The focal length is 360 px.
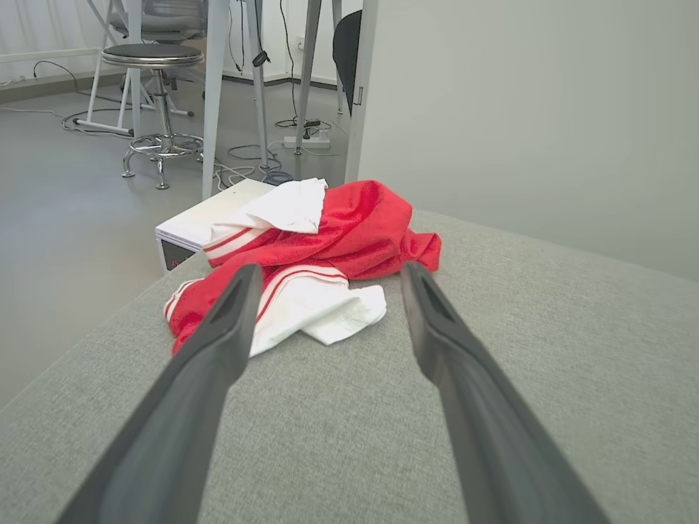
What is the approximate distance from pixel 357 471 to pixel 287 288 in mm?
133

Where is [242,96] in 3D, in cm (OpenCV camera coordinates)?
(-82.0, -127.6, 261.4)

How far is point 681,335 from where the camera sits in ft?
1.055

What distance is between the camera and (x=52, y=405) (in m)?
0.228

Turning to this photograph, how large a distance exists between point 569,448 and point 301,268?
21.7cm

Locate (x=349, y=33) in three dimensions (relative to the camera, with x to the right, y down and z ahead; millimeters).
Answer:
(0, -756, 1140)

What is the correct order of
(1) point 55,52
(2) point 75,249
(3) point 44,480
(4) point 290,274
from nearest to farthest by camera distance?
(3) point 44,480 → (4) point 290,274 → (2) point 75,249 → (1) point 55,52

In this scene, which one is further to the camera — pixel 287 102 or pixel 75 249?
pixel 287 102

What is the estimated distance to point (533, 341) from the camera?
0.297m

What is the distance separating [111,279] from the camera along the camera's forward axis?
858 millimetres

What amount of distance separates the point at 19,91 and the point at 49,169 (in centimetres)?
139.9

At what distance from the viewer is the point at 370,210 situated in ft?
1.067

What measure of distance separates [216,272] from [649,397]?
0.328 meters

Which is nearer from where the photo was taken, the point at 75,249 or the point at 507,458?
the point at 507,458

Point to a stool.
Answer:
(154, 55)

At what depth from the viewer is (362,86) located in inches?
26.97

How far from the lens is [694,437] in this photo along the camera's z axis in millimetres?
240

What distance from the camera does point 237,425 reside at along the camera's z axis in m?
0.221
